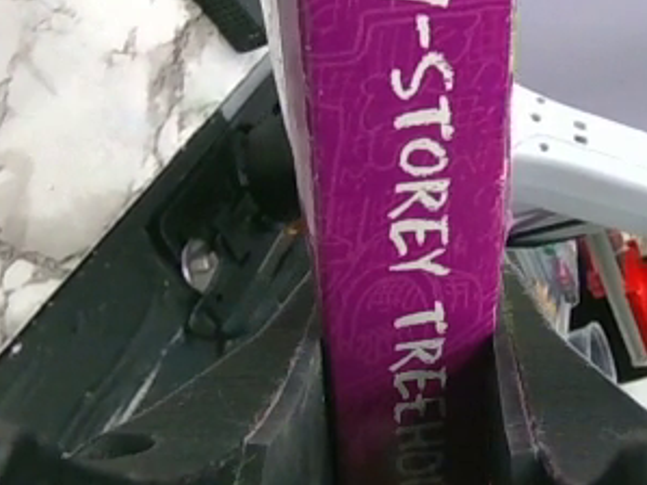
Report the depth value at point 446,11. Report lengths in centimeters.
8.5

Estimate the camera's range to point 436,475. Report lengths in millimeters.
122

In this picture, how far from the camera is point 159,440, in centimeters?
7.8

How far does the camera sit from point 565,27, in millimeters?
722

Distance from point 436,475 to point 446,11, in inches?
2.7

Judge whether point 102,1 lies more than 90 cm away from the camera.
no

